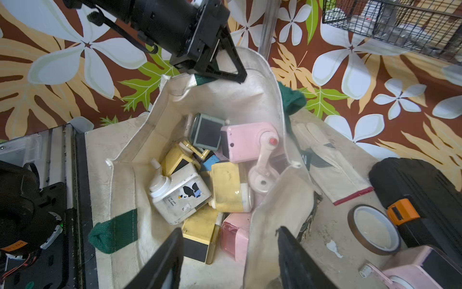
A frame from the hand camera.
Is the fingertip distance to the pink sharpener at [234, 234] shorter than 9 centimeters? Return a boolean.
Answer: False
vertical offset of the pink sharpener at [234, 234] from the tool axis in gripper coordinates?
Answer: 14.4 centimeters down
